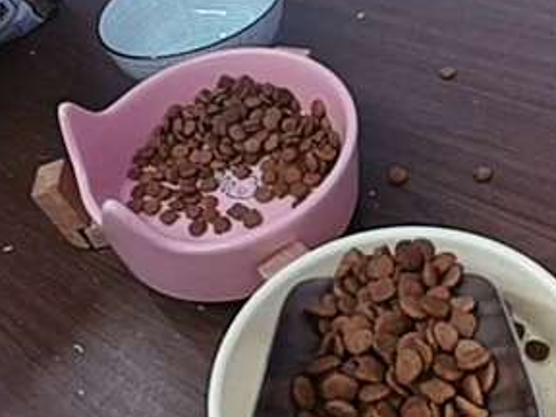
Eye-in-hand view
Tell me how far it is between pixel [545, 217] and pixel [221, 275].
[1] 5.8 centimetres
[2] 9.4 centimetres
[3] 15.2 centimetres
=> [3] 15.2 centimetres
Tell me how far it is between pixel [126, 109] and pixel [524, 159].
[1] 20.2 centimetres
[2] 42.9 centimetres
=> [1] 20.2 centimetres
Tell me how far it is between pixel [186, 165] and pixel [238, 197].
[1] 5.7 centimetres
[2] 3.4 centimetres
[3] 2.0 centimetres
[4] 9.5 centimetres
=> [2] 3.4 centimetres
